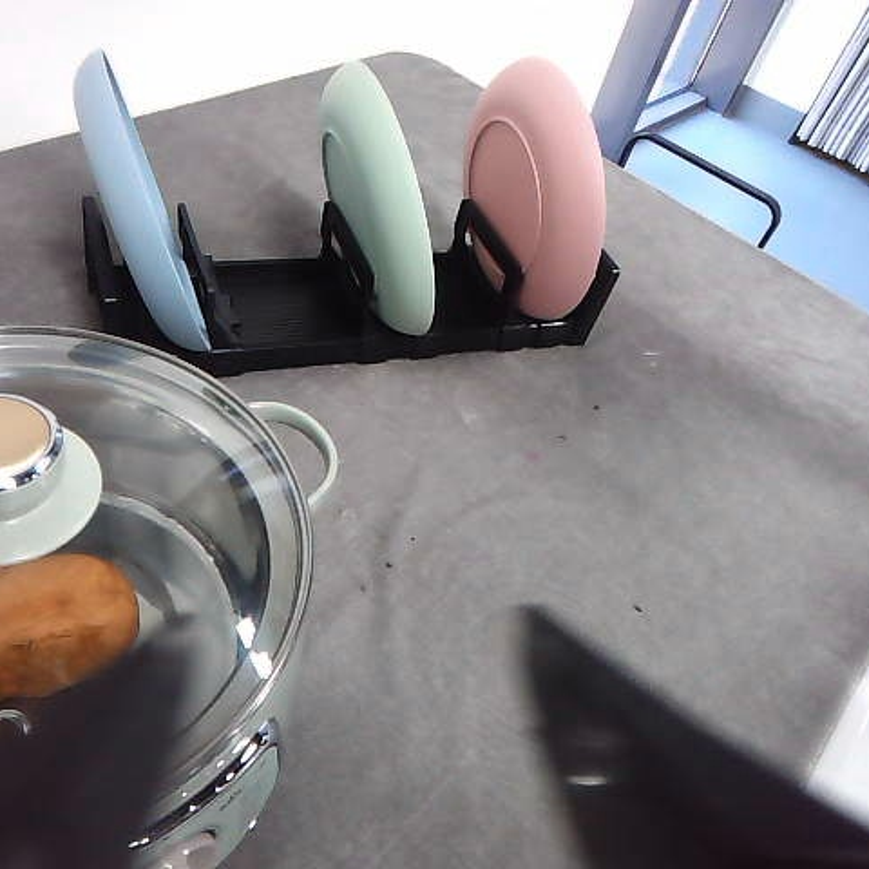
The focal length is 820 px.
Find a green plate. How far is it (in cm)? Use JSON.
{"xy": [379, 190], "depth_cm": 52.5}
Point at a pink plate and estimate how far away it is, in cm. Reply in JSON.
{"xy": [536, 172], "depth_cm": 59.0}
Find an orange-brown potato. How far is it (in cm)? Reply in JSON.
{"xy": [24, 625], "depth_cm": 34.6}
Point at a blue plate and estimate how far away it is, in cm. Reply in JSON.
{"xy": [129, 181], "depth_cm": 47.5}
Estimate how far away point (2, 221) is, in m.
0.689
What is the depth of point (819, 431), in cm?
70.9
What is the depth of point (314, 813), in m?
0.412
